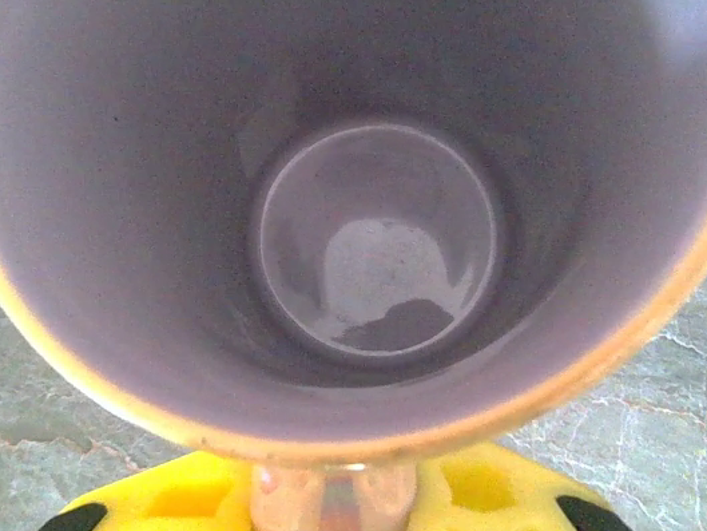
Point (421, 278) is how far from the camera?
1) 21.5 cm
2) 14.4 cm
2) 14.4 cm
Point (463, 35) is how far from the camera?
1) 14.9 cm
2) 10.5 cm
2) 10.5 cm
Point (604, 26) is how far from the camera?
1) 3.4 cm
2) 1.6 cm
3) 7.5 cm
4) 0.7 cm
3) 7.5 cm
